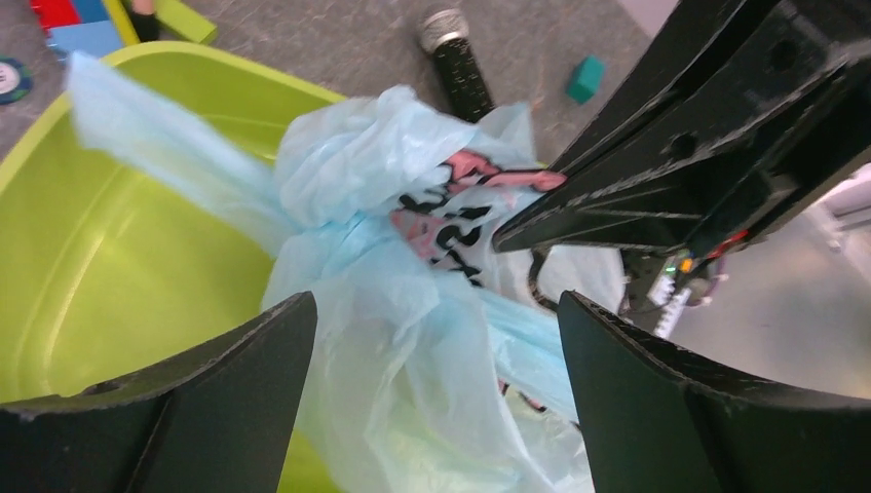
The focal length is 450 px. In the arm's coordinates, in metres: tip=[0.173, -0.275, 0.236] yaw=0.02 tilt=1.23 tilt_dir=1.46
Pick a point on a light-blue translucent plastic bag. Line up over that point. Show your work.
Light-blue translucent plastic bag: at (390, 339)
Spot straight below the gripper: (414, 316)
Gap right in the image ≈ -0.007 m
Gap up in the image ≈ -0.008 m
Image right, in the arm's axes = (cos(yaw), sin(yaw)) = (cos(0.02), sin(0.02)) = (1.000, 0.020)
Image up, in the arm's axes = (-sin(yaw), cos(yaw)) = (-0.020, 1.000)
Move = gap right * image right + gap up * image up = -0.007 * (1.000, 0.020) + (-0.008) * (-0.020, 1.000) = (-0.007, -0.008) m
New position = tip + move = (0.173, -0.275) + (-0.007, -0.008) = (0.166, -0.283) m
Length of the move = sqrt((-0.007)^2 + (-0.008)^2) = 0.011 m
Already lined up (within 0.02 m)? 0.011 < 0.02, so yes
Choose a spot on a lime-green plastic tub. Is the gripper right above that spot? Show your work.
Lime-green plastic tub: at (113, 256)
Spot straight below the gripper: (414, 316)
Gap right in the image ≈ -0.168 m
Gap up in the image ≈ 0.065 m
Image right, in the arm's axes = (cos(yaw), sin(yaw)) = (cos(0.02), sin(0.02)) = (1.000, 0.020)
Image up, in the arm's axes = (-sin(yaw), cos(yaw)) = (-0.020, 1.000)
Move = gap right * image right + gap up * image up = -0.168 * (1.000, 0.020) + 0.065 * (-0.020, 1.000) = (-0.169, 0.062) m
New position = tip + move = (0.173, -0.275) + (-0.169, 0.062) = (0.004, -0.213) m
Length of the move = sqrt((-0.169)^2 + 0.062^2) = 0.180 m
Lined up (within 0.02 m)? 0.180 >= 0.02, so no
